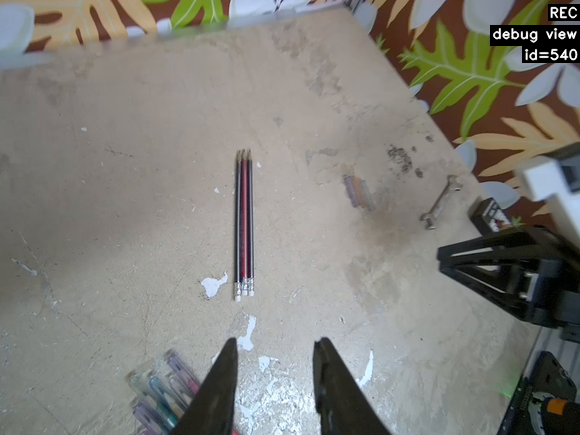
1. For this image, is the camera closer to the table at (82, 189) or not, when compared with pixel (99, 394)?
No.
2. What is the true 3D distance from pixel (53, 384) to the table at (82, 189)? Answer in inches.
About 6.9 inches.
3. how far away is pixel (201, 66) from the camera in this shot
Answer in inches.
About 14.3 inches.
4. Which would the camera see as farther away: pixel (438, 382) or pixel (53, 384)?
Pixel (438, 382).
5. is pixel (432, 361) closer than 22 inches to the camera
Yes.
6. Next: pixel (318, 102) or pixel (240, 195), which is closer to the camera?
Pixel (240, 195).
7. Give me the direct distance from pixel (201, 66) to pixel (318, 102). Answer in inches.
About 7.8 inches.
